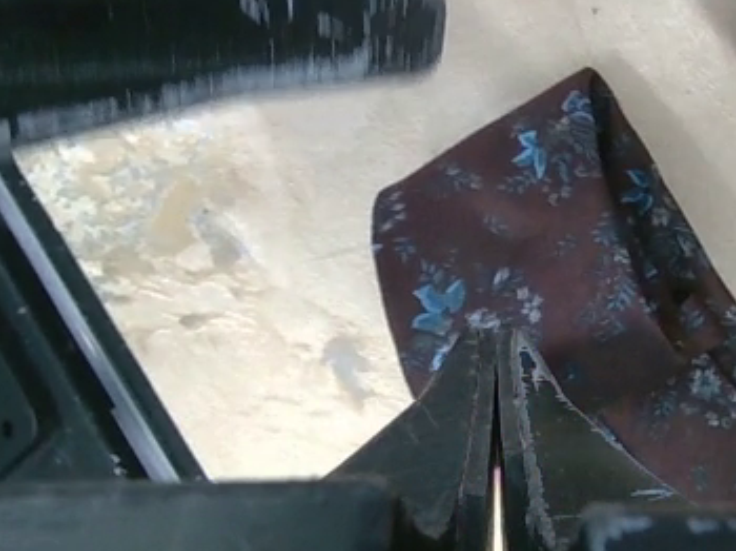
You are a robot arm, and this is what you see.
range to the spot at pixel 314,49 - 0.106 meters
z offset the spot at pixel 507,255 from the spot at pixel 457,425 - 0.072 meters
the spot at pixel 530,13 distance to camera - 0.215 meters
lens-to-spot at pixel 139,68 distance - 0.099 meters
